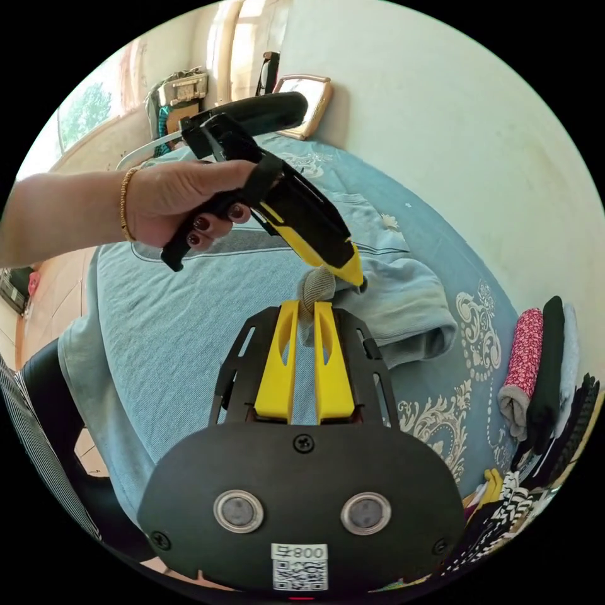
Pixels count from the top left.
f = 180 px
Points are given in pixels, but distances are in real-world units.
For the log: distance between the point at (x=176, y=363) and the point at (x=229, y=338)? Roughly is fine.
About 0.11 metres
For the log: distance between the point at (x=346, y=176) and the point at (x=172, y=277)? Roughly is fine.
About 0.71 metres
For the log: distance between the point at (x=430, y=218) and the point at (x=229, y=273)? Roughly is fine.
About 0.78 metres
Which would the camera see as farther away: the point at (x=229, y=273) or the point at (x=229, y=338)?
The point at (x=229, y=273)
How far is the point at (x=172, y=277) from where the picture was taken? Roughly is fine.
About 0.31 metres
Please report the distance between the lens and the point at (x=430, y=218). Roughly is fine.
About 0.57 metres
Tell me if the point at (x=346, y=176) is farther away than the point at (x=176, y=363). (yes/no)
Yes
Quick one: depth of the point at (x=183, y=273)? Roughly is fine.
About 0.32 metres
